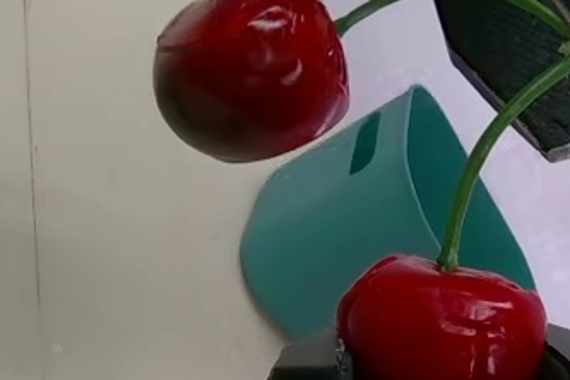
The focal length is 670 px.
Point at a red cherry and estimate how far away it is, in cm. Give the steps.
Position in the image: (249, 74)
Edge pixels: (157, 102), (339, 42)
Apparent size = √((339 - 157)² + (102 - 42)²) = 192 px
Physical size ≈ 2.9 cm
Depth = focal length × physical size / apparent size = 670 × 2.9 / 192 = 10.1 cm
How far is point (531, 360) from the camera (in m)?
0.085
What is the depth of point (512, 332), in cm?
8.4
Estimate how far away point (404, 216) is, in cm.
41.6
